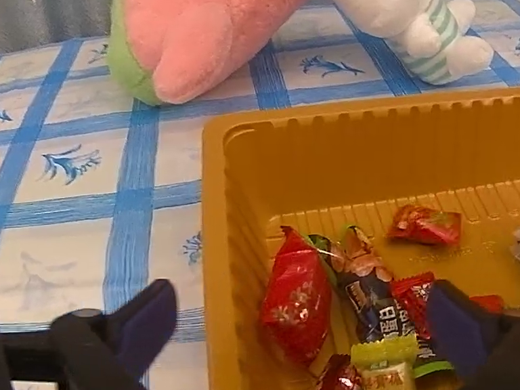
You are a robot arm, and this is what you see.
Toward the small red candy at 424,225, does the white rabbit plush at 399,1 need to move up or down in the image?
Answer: Down.
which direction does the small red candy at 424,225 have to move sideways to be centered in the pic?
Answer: Left.
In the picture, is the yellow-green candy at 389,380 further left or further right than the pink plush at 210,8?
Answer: Right.
